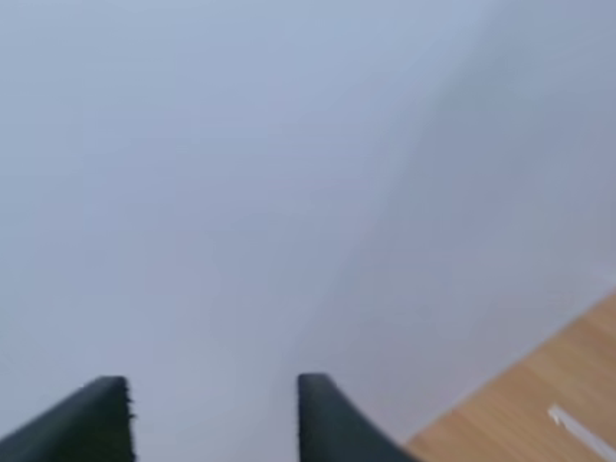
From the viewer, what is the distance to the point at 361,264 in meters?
0.40

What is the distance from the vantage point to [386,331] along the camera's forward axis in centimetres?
44.3

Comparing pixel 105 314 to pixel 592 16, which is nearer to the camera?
pixel 105 314

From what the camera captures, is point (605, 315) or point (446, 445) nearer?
point (446, 445)

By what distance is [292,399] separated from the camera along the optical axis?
42.2 cm

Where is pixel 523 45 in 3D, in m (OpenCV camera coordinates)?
(0.142, -0.123, 0.387)

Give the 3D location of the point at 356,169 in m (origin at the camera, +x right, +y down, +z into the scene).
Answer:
(0.030, -0.039, 0.360)

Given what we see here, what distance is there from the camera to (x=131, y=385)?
0.34 metres

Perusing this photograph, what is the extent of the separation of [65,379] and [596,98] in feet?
1.41

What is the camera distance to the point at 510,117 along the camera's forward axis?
0.41 meters

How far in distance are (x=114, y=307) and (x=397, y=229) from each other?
19.9 cm

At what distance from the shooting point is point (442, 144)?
38.8 centimetres

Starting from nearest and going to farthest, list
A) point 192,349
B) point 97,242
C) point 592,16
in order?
1. point 97,242
2. point 192,349
3. point 592,16

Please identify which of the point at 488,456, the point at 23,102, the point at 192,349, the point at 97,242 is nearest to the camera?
the point at 23,102

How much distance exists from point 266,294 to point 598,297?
38.9 centimetres

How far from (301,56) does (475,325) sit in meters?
0.30

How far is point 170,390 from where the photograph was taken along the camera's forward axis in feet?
1.18

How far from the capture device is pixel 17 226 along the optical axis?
10.59 inches

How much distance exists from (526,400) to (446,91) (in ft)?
1.02

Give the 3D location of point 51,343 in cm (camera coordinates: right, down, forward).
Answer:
(-14.4, 6.3, 30.3)

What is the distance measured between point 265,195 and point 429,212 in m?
0.14

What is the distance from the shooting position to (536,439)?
1.595ft
